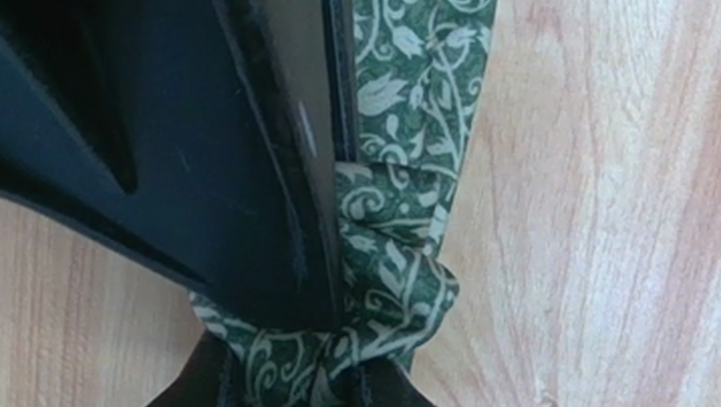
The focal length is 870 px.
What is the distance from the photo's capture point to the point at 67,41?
8.2 centimetres

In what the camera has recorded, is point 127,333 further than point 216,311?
Yes

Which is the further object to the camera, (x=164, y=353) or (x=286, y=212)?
(x=164, y=353)

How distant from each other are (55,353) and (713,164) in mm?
120

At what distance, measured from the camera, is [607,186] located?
0.147 m

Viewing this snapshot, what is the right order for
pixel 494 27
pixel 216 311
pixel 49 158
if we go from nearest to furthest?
pixel 49 158
pixel 216 311
pixel 494 27

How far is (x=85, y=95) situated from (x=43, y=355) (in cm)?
8.6

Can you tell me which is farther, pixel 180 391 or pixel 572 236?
pixel 572 236

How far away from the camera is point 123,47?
0.274 ft

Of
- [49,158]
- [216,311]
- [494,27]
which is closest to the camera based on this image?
[49,158]

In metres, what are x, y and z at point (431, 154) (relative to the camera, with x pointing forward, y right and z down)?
(0.130, 0.010, -0.007)

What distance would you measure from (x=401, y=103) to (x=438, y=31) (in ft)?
0.042

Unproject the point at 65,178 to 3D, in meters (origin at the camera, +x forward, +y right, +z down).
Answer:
(0.097, -0.034, -0.003)

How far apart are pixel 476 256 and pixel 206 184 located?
2.57 inches

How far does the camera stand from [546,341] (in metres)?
0.153

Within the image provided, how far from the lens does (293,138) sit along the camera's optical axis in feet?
0.286

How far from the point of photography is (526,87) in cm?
14.4

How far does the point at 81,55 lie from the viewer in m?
0.084

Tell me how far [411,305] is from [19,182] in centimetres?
5.7

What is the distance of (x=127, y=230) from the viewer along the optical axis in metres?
0.104

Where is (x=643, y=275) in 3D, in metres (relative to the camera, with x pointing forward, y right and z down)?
(0.150, 0.047, 0.012)

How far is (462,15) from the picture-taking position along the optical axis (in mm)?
132
